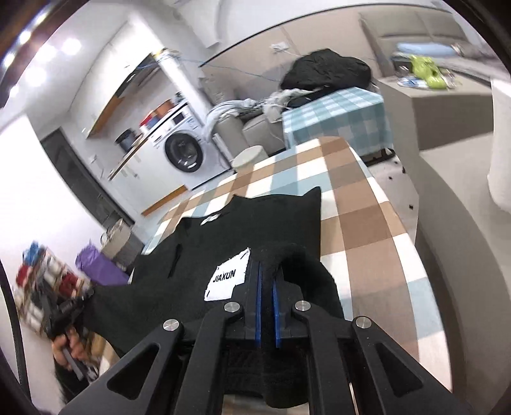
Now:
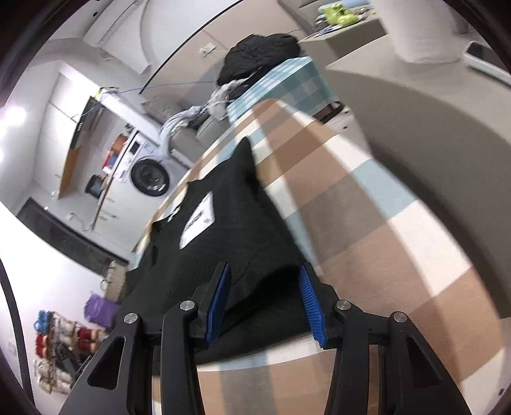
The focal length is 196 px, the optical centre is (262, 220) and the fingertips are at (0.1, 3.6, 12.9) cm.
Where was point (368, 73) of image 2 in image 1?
[456, 192]
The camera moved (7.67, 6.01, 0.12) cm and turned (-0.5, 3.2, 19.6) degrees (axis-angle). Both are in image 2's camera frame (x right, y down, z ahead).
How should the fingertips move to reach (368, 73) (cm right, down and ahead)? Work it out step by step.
In image 1: (456, 192)
Lens distortion: too large to triangulate
Depth by eye ≈ 14.3 cm
Right of the camera ≈ 11.5 cm
Down from the camera ≈ -15.9 cm
Offset = (right, down, depth) − fingertips = (11.5, -15.9, 14.3) − (0.1, 3.6, 12.9) = (11.4, -19.5, 1.4) cm
Would closing now pinch that exact spot? no
